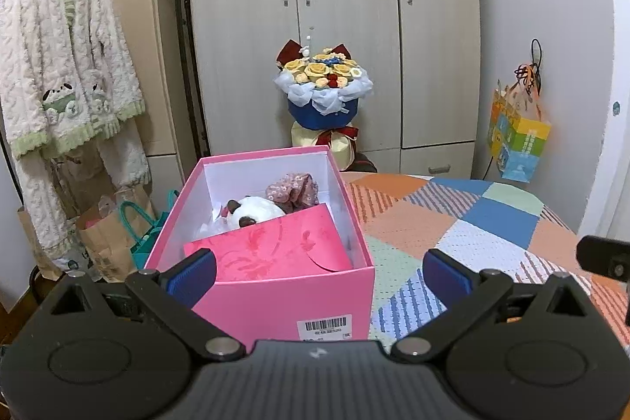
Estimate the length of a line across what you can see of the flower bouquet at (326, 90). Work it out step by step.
Real span ≈ 28.7 cm
Edge pixels: (286, 44), (351, 119)
Span in the image = sqrt((351 - 286)^2 + (119 - 44)^2) = 99 px
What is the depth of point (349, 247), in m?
0.360
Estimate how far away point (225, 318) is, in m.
0.247
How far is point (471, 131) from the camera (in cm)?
121.5
